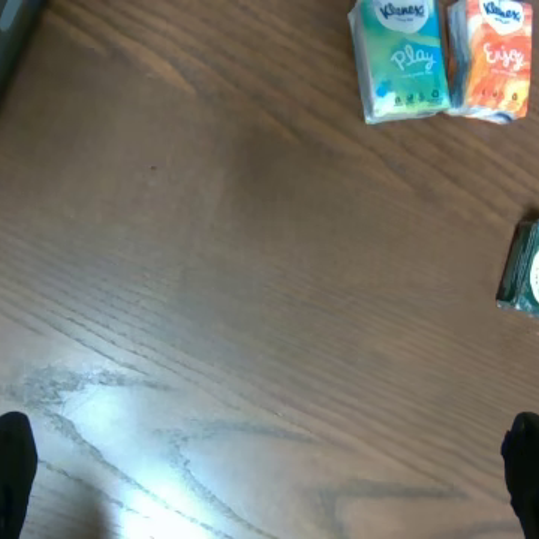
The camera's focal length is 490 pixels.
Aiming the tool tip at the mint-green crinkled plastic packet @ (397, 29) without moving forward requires 8.2 cm to the right and 7.5 cm up.
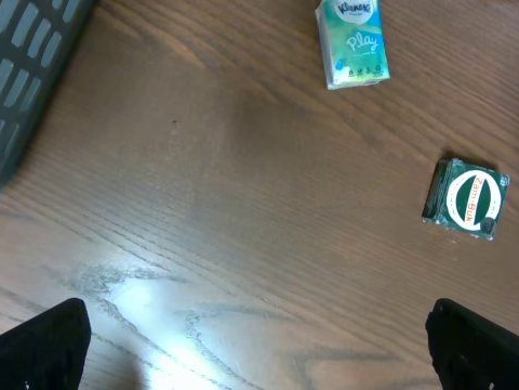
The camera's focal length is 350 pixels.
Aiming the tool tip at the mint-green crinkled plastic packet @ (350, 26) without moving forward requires 8.1 cm to the right and 7.1 cm up.
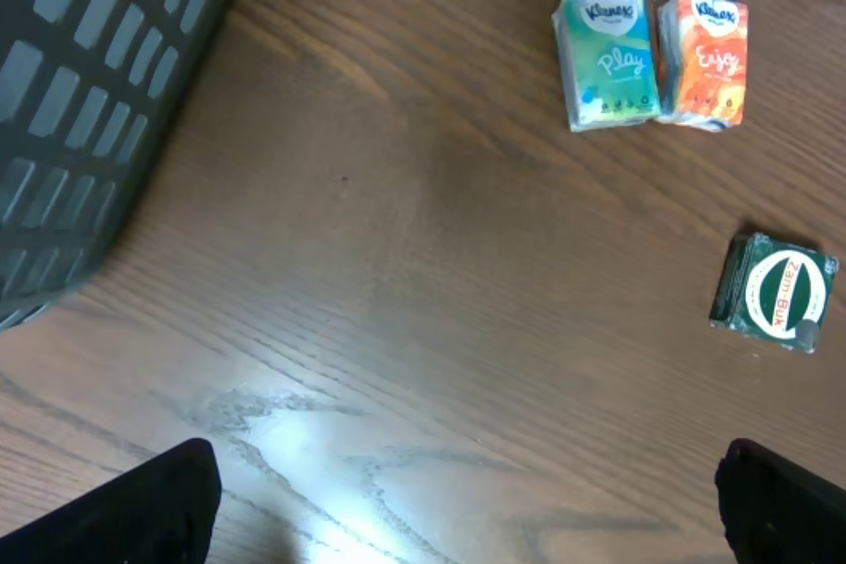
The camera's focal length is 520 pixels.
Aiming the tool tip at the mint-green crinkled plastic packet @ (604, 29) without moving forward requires 8.2 cm to the right and 7.6 cm up.
